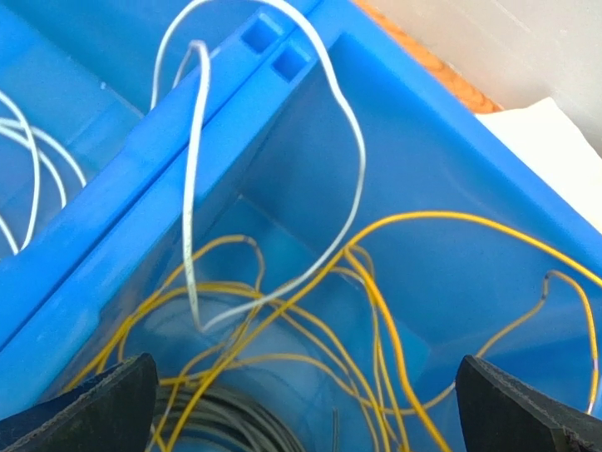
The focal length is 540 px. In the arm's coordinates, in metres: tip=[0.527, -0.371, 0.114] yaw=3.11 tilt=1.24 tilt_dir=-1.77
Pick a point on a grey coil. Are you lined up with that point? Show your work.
Grey coil: pixel (228, 421)
Where the gripper would land if lowered straight down: (215, 410)
Gap right in the picture ~ 0.006 m
Gap up in the picture ~ -0.004 m
Picture right, in the arm's axes = (cos(yaw), sin(yaw)) = (cos(3.11), sin(3.11)) = (-1.000, 0.032)
Picture up, in the arm's axes = (-sin(yaw), cos(yaw)) = (-0.032, -1.000)
Move = gap right * picture right + gap up * picture up = 0.006 * (-1.000, 0.032) + (-0.004) * (-0.032, -1.000) = (-0.006, 0.004) m
Target = tip + move = (0.527, -0.371) + (-0.006, 0.004) = (0.521, -0.367) m
Length of the move = sqrt((-0.006)**2 + 0.004**2) = 0.007 m
Lined up (within 0.02 m)? 0.007 < 0.02, so yes
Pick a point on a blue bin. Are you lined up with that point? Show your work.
Blue bin: pixel (65, 52)
Where the gripper would land if lowered straight down: (215, 410)
Gap right in the picture ~ -0.080 m
Gap up in the picture ~ 0.153 m
Picture right, in the arm's axes = (cos(yaw), sin(yaw)) = (cos(3.11), sin(3.11)) = (-1.000, 0.032)
Picture up, in the arm's axes = (-sin(yaw), cos(yaw)) = (-0.032, -1.000)
Move = gap right * picture right + gap up * picture up = -0.080 * (-1.000, 0.032) + 0.153 * (-0.032, -1.000) = (0.075, -0.156) m
Target = tip + move = (0.527, -0.371) + (0.075, -0.156) = (0.602, -0.527) m
Length of the move = sqrt(0.075**2 + (-0.156)**2) = 0.173 m
Lined up (within 0.02 m)? 0.173 >= 0.02, so no
